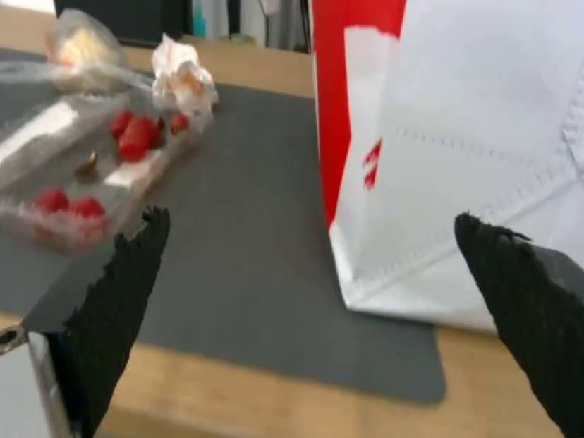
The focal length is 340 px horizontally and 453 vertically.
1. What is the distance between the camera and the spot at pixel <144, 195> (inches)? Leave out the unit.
12.4
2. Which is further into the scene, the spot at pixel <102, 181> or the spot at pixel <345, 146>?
spot at pixel <102, 181>
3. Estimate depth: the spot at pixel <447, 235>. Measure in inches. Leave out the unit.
8.2
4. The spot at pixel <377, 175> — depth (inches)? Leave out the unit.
8.1
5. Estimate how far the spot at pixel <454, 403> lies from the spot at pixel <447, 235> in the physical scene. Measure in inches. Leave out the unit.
3.1
